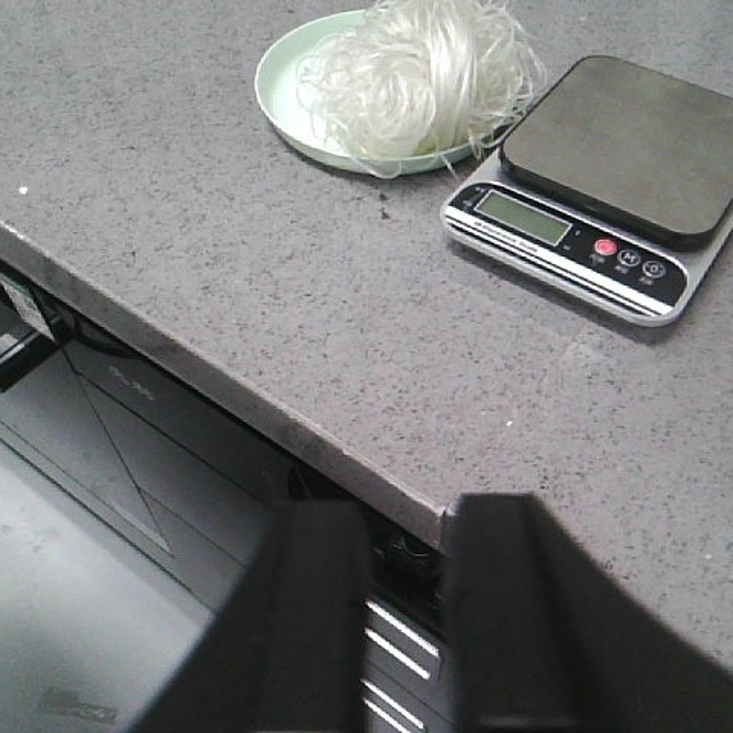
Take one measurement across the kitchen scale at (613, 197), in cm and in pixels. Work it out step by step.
True size ≈ 14.0 cm
Opposite edges: (513, 129), (729, 233)
Size in pixels = √((729 - 513)² + (233 - 129)²) = 240 px
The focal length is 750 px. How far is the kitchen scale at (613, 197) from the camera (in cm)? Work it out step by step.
Distance from the camera = focal length · true size / size in pixels = 750 · 14.0 / 240 = 43.8 cm
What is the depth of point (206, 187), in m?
0.48
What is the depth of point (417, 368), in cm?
39.7
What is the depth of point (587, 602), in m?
0.09
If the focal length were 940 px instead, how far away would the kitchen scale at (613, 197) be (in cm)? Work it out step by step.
Distance from the camera = focal length · true size / size in pixels = 940 · 14.0 / 240 = 54.8 cm
